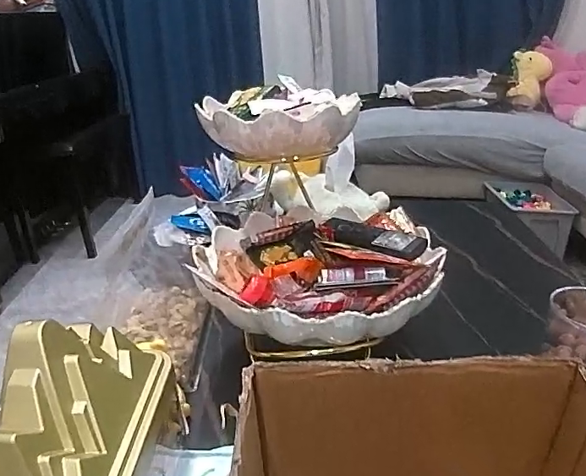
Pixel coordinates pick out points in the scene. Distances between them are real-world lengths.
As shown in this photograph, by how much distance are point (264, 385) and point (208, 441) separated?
0.604 feet

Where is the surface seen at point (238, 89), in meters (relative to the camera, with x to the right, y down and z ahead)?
(-0.254, -0.746, 2.505)

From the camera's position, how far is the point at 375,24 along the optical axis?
250.8 centimetres

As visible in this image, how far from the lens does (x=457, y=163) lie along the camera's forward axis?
1.867 m

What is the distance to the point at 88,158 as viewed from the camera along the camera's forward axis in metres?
2.023

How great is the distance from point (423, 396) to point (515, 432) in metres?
0.083

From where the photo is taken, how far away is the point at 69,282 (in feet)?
5.900

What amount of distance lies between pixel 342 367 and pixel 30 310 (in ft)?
5.248

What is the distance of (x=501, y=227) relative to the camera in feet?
3.132

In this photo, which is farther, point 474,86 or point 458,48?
point 458,48

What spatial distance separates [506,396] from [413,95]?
1.894 m

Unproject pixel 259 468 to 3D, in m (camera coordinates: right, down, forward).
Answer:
(-0.022, 0.153, 0.323)

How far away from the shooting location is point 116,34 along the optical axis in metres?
2.416

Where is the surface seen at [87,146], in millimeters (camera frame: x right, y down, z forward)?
(-823, -404, 2003)

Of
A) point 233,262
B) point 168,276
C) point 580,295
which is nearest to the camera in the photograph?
point 580,295

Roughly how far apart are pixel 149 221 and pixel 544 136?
1.706 meters

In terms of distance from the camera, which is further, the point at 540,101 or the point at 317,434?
the point at 540,101

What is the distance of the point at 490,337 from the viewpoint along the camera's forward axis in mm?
611

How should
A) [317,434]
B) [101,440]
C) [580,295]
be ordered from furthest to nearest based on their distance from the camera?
[580,295]
[317,434]
[101,440]

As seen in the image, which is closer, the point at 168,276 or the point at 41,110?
the point at 168,276

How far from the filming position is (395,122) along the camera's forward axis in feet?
6.286

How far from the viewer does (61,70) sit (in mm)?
2479

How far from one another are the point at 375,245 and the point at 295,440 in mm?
291
